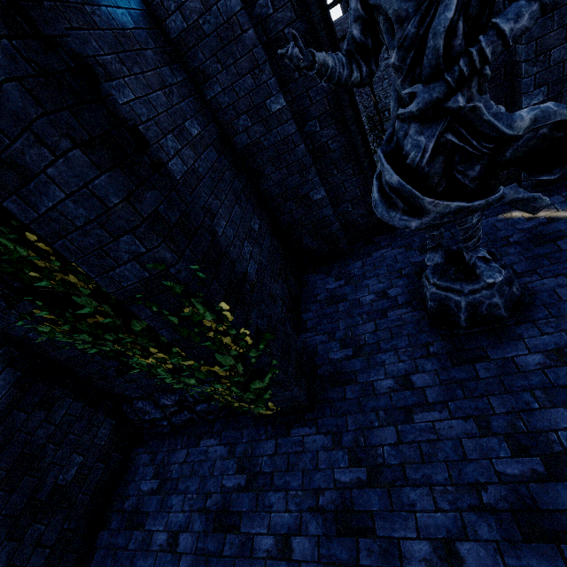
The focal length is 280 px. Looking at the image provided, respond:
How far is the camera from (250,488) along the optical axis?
11.1ft

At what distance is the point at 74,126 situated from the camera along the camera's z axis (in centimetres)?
174

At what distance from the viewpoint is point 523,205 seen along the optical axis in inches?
111

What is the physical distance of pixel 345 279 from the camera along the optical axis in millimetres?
5188

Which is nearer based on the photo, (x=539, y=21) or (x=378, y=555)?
(x=378, y=555)

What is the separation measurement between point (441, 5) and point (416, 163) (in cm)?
96

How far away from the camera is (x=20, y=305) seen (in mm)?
3156

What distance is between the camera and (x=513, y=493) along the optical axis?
2354 mm

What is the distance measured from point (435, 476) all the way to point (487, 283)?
203cm

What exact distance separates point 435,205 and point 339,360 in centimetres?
242

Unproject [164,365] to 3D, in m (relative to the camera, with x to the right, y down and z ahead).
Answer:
(-1.32, 0.91, 3.15)

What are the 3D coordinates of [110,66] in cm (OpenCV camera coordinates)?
(-160, -200, 262)

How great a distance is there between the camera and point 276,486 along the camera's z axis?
326cm

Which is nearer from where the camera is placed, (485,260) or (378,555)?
(378,555)

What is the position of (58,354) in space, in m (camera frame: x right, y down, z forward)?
(-3.02, 0.96, 3.81)

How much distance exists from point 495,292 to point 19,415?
19.5 ft

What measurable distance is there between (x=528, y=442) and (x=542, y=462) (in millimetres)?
163

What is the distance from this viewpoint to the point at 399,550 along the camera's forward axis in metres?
2.44

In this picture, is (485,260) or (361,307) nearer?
(485,260)

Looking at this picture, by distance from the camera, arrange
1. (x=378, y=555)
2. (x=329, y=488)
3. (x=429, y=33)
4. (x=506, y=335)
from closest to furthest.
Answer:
(x=429, y=33) → (x=378, y=555) → (x=329, y=488) → (x=506, y=335)

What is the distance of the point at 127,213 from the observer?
192cm

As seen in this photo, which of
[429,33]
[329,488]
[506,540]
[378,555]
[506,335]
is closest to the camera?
[429,33]

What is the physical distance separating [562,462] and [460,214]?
2254mm
